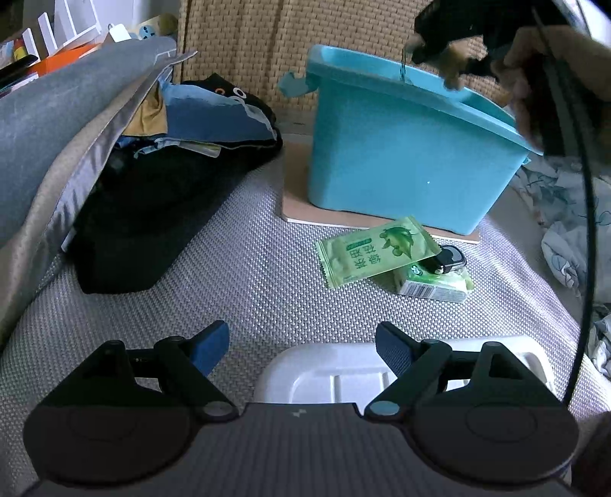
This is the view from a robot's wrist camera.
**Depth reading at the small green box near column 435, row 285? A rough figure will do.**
22 cm

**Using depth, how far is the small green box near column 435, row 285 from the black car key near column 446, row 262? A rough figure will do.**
2 cm

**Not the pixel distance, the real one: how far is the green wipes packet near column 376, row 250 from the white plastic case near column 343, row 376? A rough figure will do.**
12 cm

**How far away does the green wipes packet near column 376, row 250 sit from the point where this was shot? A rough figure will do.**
24 cm

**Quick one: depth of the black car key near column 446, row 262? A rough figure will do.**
23 cm

